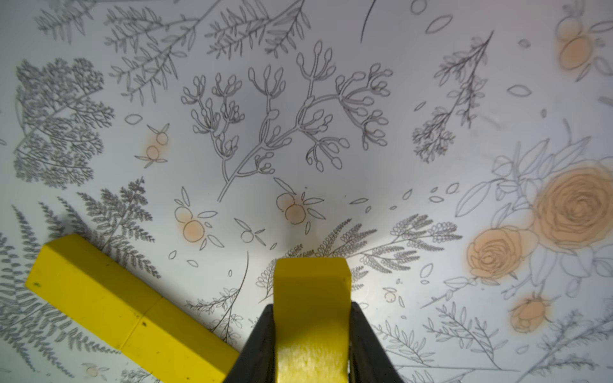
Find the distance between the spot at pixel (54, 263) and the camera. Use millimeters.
112 mm
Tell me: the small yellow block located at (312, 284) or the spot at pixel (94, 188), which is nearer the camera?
The small yellow block located at (312, 284)
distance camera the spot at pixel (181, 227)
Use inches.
4.7 in
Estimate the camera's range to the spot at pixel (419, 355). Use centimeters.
12.6 cm
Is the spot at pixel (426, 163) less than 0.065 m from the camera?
No
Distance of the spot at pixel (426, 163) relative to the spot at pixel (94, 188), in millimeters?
178 mm
